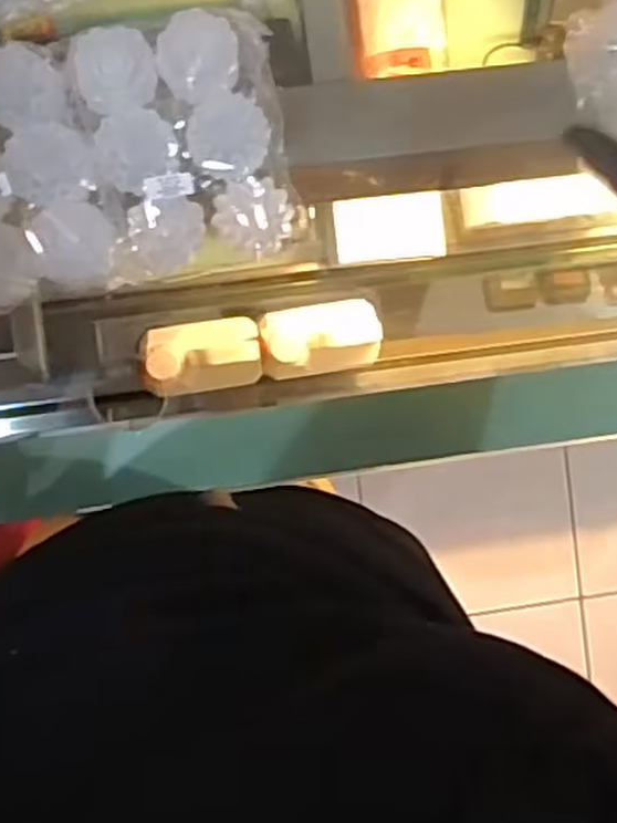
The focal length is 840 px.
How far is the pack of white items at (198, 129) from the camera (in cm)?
58.7
